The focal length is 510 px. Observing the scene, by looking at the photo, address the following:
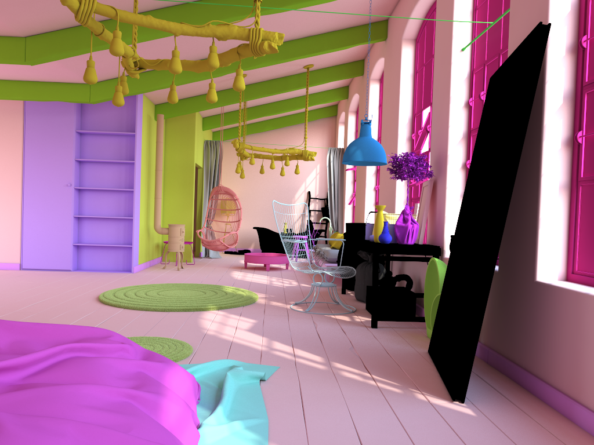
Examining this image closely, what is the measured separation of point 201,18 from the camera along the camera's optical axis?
18.9 ft

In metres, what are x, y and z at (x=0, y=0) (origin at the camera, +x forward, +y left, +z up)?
(4.83, 2.78, 2.14)

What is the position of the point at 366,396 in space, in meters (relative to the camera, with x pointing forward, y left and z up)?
(3.07, -0.41, -1.00)

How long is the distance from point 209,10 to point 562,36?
3881mm

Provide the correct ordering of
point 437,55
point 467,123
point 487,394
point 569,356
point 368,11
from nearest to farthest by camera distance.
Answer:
point 569,356 < point 487,394 < point 467,123 < point 437,55 < point 368,11

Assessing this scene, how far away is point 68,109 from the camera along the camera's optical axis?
8465 mm

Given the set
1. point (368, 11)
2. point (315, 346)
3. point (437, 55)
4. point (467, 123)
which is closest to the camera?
point (315, 346)

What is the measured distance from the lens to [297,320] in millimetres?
5229

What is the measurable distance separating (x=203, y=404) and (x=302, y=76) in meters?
8.07

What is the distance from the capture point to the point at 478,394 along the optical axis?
10.4 ft

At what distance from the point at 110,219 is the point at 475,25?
650 cm

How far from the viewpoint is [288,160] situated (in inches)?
374

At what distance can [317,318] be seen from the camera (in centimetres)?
535

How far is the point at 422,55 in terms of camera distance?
6.77 meters

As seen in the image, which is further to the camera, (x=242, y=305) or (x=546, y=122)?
(x=242, y=305)

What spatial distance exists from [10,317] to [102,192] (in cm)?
419

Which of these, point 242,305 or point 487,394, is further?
point 242,305

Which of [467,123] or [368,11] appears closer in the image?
[467,123]

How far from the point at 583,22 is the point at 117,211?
24.5 ft

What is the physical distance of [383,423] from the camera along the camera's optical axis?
266cm

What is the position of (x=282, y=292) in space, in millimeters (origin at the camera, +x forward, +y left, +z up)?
(7080, 196, -880)

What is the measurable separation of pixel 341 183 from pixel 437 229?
7.16 metres

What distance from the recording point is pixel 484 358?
154 inches
